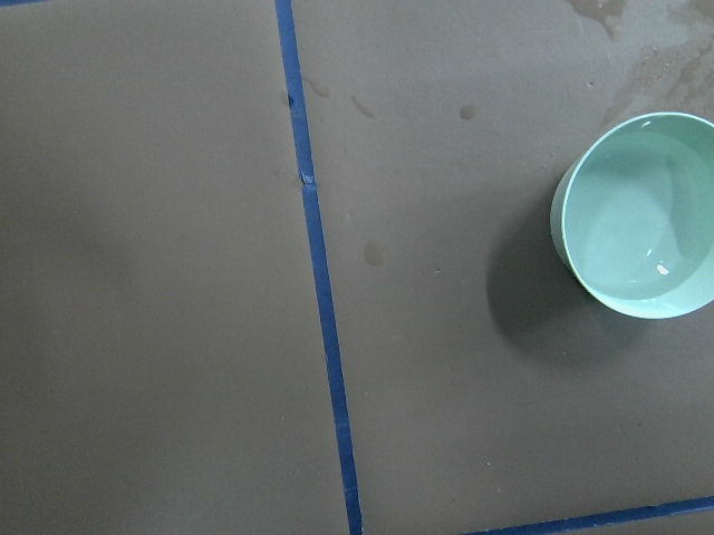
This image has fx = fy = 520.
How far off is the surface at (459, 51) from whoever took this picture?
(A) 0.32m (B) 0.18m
A

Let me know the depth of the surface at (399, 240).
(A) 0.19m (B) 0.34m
B

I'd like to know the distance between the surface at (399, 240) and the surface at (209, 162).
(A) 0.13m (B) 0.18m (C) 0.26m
A

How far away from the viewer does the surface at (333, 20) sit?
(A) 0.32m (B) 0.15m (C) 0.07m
A

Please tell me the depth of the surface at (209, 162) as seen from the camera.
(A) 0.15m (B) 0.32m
B

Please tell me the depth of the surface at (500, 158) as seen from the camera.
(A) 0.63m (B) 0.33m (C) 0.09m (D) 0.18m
B

